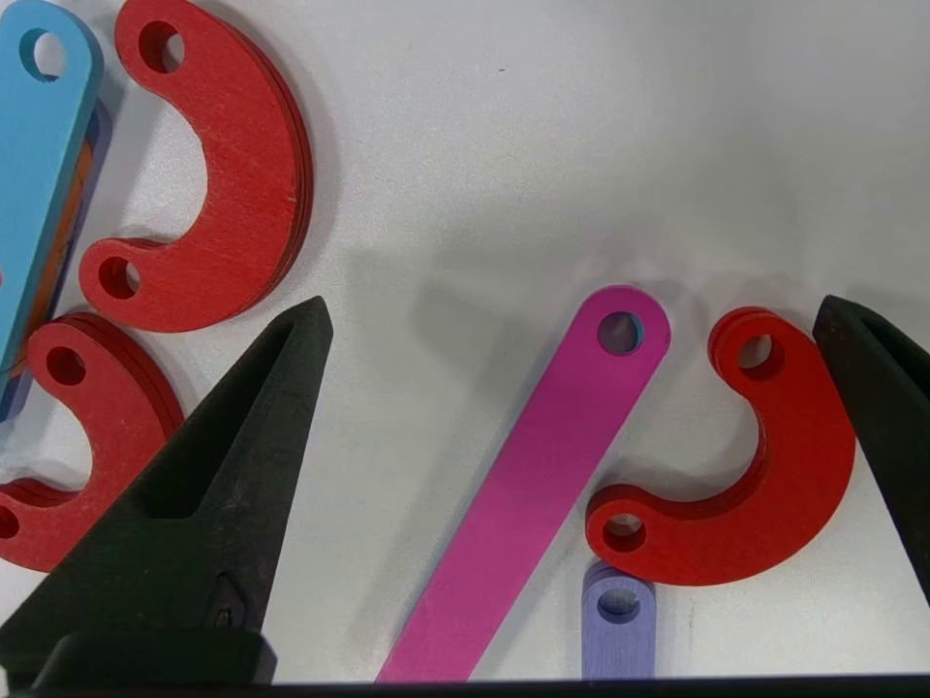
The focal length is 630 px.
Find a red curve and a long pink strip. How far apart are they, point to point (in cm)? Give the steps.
Red curve: at (769, 486), depth ≈ 13.9 cm
Long pink strip: at (537, 486), depth ≈ 13.9 cm
Difference across the image ≈ 5.2 cm
Depth difference = 13.9 − 13.9 = 0.0 cm
Straight-line distance = √(difference across the image² + depth difference²) = √(5.2² + 0.0²) = 5.2 cm
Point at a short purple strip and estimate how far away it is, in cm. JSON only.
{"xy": [618, 619], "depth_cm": 15.3}
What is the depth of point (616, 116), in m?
0.130
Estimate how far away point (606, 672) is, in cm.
15.7
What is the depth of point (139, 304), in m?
0.141
